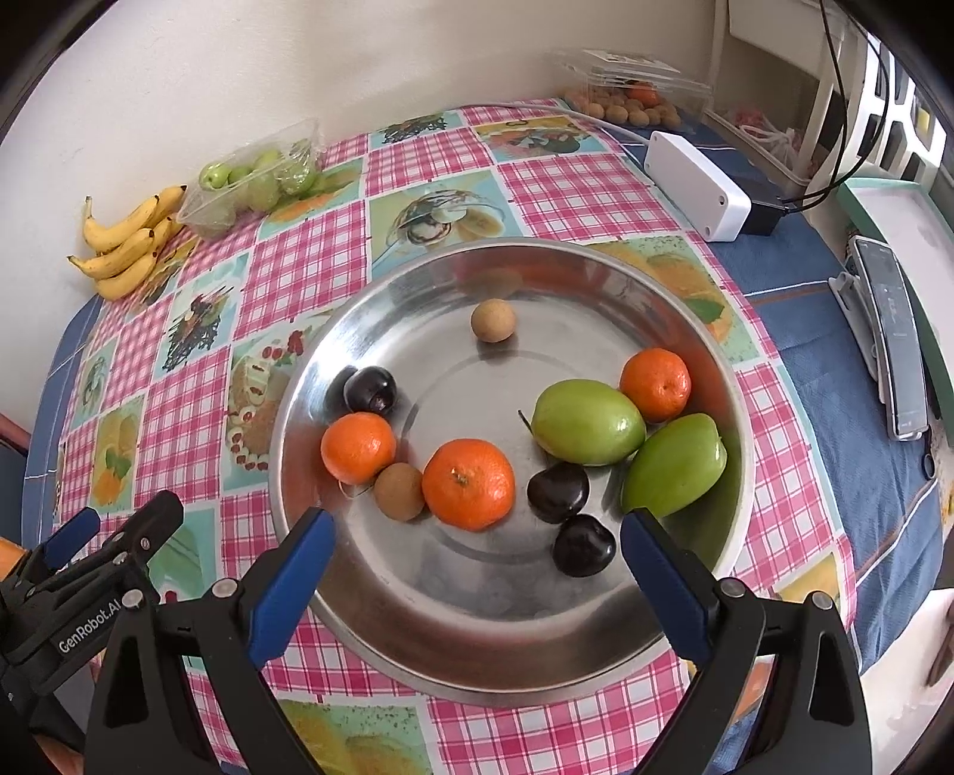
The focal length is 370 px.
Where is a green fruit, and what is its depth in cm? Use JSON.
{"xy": [584, 421], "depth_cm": 14.9}
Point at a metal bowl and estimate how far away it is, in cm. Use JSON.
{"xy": [465, 617], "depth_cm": 15.1}
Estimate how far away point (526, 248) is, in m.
0.195
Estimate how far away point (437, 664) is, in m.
0.125
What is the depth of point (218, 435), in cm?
21.2
